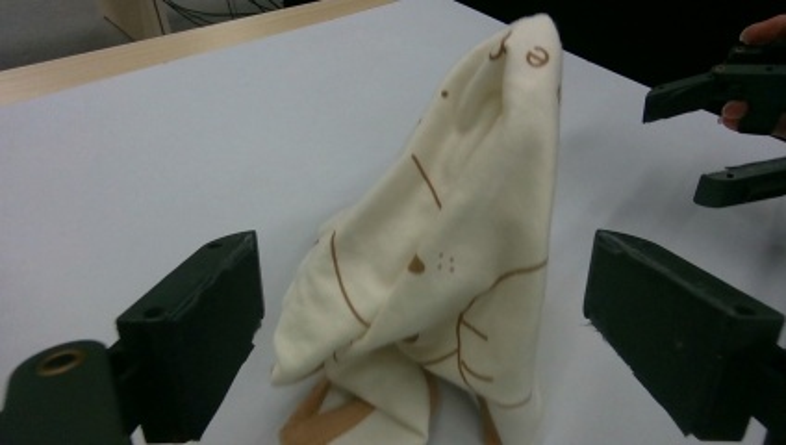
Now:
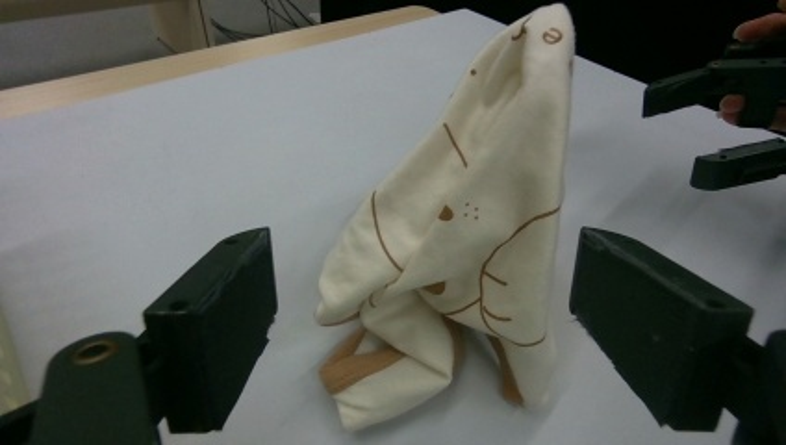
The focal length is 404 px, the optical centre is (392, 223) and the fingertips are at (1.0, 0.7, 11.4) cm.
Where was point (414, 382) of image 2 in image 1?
[385, 441]
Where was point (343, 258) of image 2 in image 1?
[301, 311]
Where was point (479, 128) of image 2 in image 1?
[453, 159]
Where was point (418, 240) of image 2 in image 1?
[385, 290]
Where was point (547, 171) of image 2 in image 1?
[533, 219]
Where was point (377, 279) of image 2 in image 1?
[340, 336]
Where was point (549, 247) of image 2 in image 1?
[536, 303]
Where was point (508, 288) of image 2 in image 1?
[490, 343]
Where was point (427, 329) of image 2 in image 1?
[398, 378]
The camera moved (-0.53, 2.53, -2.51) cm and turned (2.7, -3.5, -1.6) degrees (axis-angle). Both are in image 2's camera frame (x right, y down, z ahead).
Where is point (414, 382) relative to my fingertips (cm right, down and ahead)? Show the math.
Same point in image 1: (385, 441)
Lens distortion: small
Corrected for the turn = (385, 441) rotated by (-2.7, 3.5, 1.6) degrees = (403, 466)
Shift in y = 466 - 382 = 84 px
Pixels from centre = 466 - 223 = 243 px
Depth = (focal length × move down - pixels from centre × move ahead) / shift = (404 × 2.53 - 243 × (-2.51)) / 84 = (1022.12 - (-609.93)) / 84 = 1632.05 / 84 = 19.4 cm
Right of the camera = (x - centre x) × depth / focal length = (414 - 392) × 19.4 / 404 = 1.1 cm
Down from the camera = (y - centre y) × depth / focal length = (382 - 223) × 19.4 / 404 = 7.6 cm
From the fingertips = (right, down, depth) - fingertips = (1.1, 7.6, 19.4) - (1.0, 0.7, 11.4) = (0.1, 6.9, 8.0) cm
Between the fingers? no
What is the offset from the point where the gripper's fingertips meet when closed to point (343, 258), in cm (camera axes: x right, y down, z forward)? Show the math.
Same point in image 1: (301, 311)
Lens distortion: small
Corrected for the turn = (301, 311) rotated by (-2.7, 3.5, 1.6) degrees = (323, 328)
Shift in y = 328 - 258 = 70 px
Pixels from centre = 328 - 223 = 105 px
Depth = (focal length × move down - pixels from centre × move ahead) / shift = (404 × 2.53 - 105 × (-2.51)) / 70 = (1022.12 - (-263.55)) / 70 = 1285.67 / 70 = 18.4 cm
Right of the camera = (x - centre x) × depth / focal length = (343 - 392) × 18.4 / 404 = -2.2 cm
Down from the camera = (y - centre y) × depth / focal length = (258 - 223) × 18.4 / 404 = 1.6 cm
From the fingertips = (right, down, depth) - fingertips = (-2.2, 1.6, 18.4) - (1.0, 0.7, 11.4) = (-3.2, 0.9, 7.0) cm
Between the fingers? no
